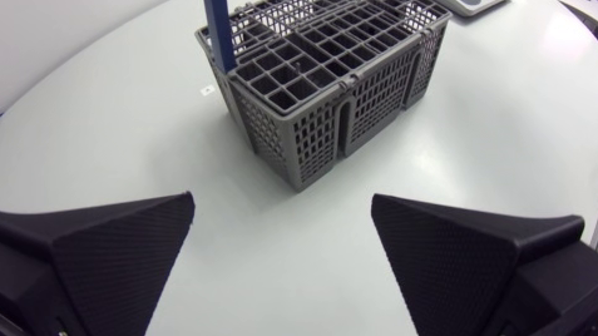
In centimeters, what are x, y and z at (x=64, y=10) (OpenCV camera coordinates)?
(-50.6, -31.9, 38.3)

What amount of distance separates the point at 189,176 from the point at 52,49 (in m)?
0.532

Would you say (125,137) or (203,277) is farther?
(125,137)

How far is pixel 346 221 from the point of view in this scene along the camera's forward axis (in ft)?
0.854

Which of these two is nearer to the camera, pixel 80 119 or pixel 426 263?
pixel 426 263

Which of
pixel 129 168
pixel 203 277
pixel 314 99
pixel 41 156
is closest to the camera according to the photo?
pixel 314 99

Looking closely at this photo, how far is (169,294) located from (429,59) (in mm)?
351

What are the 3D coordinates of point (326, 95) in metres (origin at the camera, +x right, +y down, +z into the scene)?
(0.018, -0.047, 0.180)

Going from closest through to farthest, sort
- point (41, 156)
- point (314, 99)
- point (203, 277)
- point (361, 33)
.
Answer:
point (314, 99)
point (361, 33)
point (203, 277)
point (41, 156)

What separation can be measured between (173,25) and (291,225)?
445mm

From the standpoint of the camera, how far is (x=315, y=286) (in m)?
0.233

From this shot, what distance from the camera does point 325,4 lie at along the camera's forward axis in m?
0.244

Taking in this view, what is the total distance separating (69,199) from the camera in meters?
0.285

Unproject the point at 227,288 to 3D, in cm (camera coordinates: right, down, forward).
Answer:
(-6.2, 11.1, 23.5)

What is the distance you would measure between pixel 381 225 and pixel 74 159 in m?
0.410

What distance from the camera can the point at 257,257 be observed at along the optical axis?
0.249 meters

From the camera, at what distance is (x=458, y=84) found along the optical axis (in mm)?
335

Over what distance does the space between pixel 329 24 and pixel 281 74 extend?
2.75 inches

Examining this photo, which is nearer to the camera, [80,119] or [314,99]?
[314,99]

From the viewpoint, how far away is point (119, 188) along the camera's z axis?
0.291 meters

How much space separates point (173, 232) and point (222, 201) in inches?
7.30

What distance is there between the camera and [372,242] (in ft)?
0.815

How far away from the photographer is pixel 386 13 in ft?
0.741
